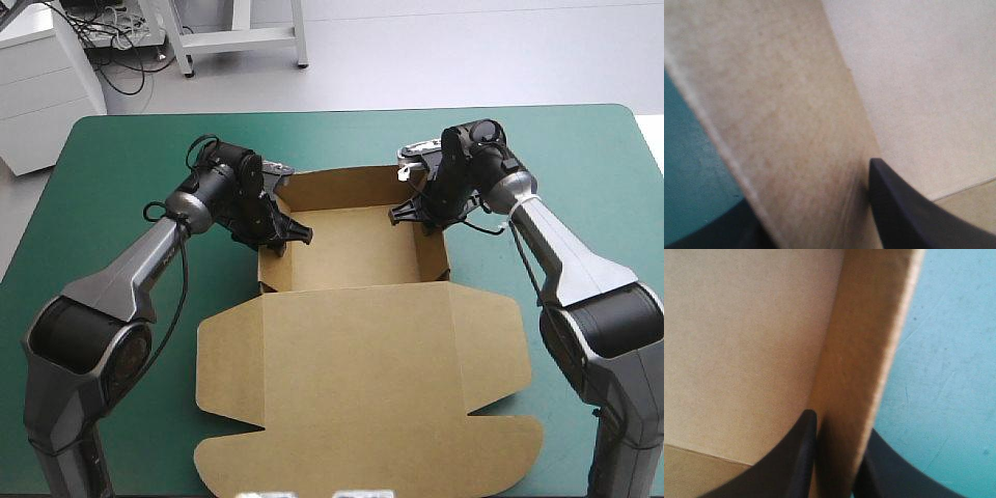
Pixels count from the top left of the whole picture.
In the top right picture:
Q: I'm wondering how far the surface at (927, 163) is from the box at (794, 119).
A: The box at (794, 119) and the surface at (927, 163) are 139mm apart.
Q: Find the real distance, not the image one, between the surface at (909, 92) and the surface at (819, 175).
A: Going straight from the surface at (909, 92) to the surface at (819, 175) covers 113mm.
Q: So how far away from us is the box at (794, 119) in this picture?
A: The image puts the box at (794, 119) at a depth of 84mm.
Q: Of the surface at (778, 191) and the surface at (949, 52), which one is farther from the camera?
A: Of the surface at (949, 52) and the surface at (778, 191), the one sitting further away is the surface at (949, 52).
Q: 100mm — is the surface at (818, 43) closer than that to the camera?
A: nope
Q: Which is closer to where the photo was taken from, the surface at (750, 76) or the surface at (927, 163)?
A: Depth-wise, of the surface at (750, 76) and the surface at (927, 163), the nearer is the surface at (750, 76).
Q: What's the front-to-back distance from the surface at (819, 175) to the surface at (909, 92), relative to the camera?
A: From the camera, the surface at (909, 92) is more distant than the surface at (819, 175) by 89mm.
